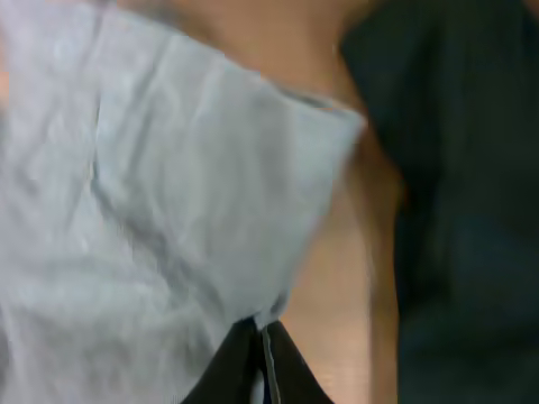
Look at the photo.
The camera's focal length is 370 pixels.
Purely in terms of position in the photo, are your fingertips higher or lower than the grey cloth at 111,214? Lower.
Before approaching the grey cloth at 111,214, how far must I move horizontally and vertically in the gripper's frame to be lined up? 10.1 cm left, 4.1 cm down.
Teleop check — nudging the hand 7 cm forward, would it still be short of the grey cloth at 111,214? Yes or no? Yes.
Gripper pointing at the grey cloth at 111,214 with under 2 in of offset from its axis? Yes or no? No.
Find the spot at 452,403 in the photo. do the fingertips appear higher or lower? Higher.
